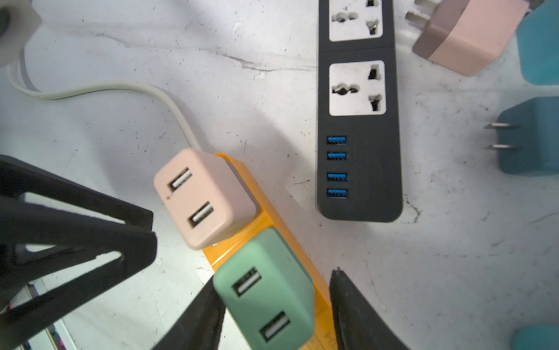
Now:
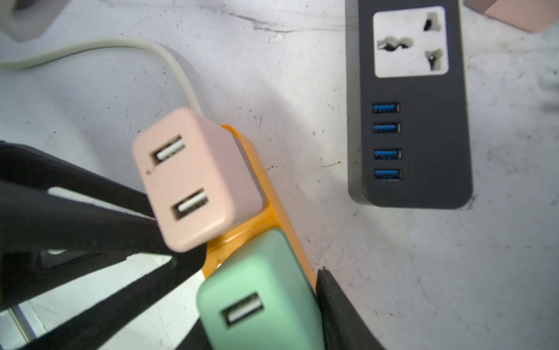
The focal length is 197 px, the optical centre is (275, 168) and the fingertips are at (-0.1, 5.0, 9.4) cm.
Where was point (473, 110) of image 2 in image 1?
[418, 139]
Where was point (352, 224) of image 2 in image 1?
[317, 233]
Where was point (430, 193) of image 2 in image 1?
[369, 209]
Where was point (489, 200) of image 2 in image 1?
[431, 216]
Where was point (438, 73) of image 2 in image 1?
[378, 113]
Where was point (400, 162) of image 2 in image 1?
[347, 183]
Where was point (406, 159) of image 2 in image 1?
[351, 181]
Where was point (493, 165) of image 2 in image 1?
[435, 186]
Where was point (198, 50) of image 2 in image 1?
[196, 84]
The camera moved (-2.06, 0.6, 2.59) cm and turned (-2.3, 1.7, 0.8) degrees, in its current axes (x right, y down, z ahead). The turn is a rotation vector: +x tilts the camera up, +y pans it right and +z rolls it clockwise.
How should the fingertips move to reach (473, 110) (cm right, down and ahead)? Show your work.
Same point in image 1: (418, 139)
Lens distortion: small
Without the rotation = (418, 139) rotated by (2.3, -1.7, -0.8) degrees = (410, 130)
Parallax in x = 410 - 473 = -63 px
Pixels from centre = 410 - 275 = 135 px
Depth = (focal length * move right - pixels from centre * move ahead) / parallax = (197 * (-2.06) - 135 * 2.59) / (-63) = (-405.82 - 349.65) / (-63) = -755.47 / (-63) = 12.0 cm
Right of the camera = (x - centre x) * depth / focal length = (473 - 275) * 12.0 / 197 = 12.1 cm
Down from the camera = (y - centre y) * depth / focal length = (110 - 168) * 12.0 / 197 = -3.5 cm
Offset = (right, down, depth) - fingertips = (12.1, -3.5, 12.0) - (-0.1, 5.0, 9.4) = (12.2, -8.5, 2.6) cm
Between the fingers? no
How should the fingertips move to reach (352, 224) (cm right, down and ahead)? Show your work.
Same point in image 1: (317, 233)
Lens distortion: small
Without the rotation = (317, 233) rotated by (2.3, -1.7, -0.8) degrees = (311, 223)
Parallax in x = 311 - 352 = -41 px
Pixels from centre = 311 - 275 = 36 px
Depth = (focal length * move right - pixels from centre * move ahead) / parallax = (197 * (-2.06) - 36 * 2.59) / (-41) = (-405.82 - 93.24) / (-41) = -499.06 / (-41) = 12.2 cm
Right of the camera ~ 4.8 cm
Down from the camera ~ 3.2 cm
Offset = (right, down, depth) - fingertips = (4.8, 3.2, 12.2) - (-0.1, 5.0, 9.4) = (4.9, -1.8, 2.8) cm
Between the fingers? no
